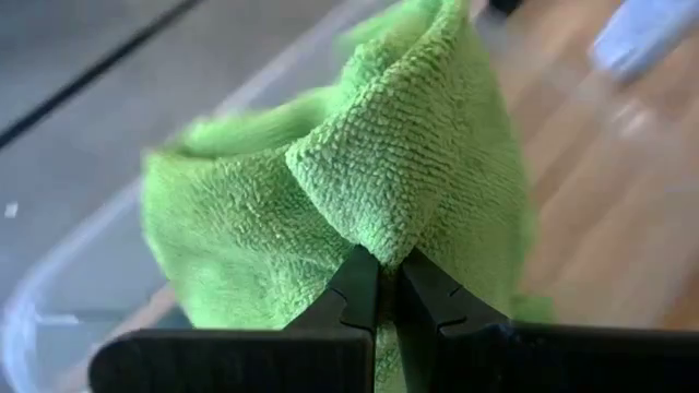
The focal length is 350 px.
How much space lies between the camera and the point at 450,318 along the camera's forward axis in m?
0.062

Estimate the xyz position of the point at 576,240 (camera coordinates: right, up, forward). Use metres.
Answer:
(0.182, -0.033, 0.284)

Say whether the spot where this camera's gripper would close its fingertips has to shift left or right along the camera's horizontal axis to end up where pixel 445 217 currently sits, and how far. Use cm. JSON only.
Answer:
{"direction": "right", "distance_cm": 1.9}

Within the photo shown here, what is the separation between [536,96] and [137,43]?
173.9cm

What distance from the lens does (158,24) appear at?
1558 millimetres

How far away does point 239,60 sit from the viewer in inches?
57.79

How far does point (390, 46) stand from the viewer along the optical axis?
0.101 meters

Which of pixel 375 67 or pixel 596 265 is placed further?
pixel 596 265

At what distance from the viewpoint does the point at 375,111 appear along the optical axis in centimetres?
8.8

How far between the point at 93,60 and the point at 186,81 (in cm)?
45.2

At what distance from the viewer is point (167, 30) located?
5.073 ft

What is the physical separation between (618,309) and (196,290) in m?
0.299

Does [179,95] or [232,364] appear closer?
[232,364]

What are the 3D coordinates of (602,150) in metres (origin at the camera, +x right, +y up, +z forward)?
(0.221, 0.044, 0.309)

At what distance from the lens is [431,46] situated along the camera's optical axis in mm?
94

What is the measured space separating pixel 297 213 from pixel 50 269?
114mm

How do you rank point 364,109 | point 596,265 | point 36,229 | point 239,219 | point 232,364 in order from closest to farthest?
point 232,364, point 364,109, point 239,219, point 596,265, point 36,229

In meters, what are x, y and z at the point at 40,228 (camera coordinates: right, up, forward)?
(-1.133, -0.106, 1.274)

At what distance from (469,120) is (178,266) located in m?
0.110

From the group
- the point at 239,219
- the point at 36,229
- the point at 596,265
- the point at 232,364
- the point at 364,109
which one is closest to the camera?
the point at 232,364

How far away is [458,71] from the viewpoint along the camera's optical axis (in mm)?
98

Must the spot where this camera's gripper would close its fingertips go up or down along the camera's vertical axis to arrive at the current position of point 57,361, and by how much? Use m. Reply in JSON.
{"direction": "down", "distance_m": 0.046}

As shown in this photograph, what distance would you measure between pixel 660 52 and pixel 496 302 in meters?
0.321

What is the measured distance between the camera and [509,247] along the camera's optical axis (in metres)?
0.127

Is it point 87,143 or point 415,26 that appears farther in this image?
point 87,143

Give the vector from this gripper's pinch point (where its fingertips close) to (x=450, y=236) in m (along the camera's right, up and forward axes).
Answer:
(0.021, 0.007, 0.003)

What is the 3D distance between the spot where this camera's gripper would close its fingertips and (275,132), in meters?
0.054
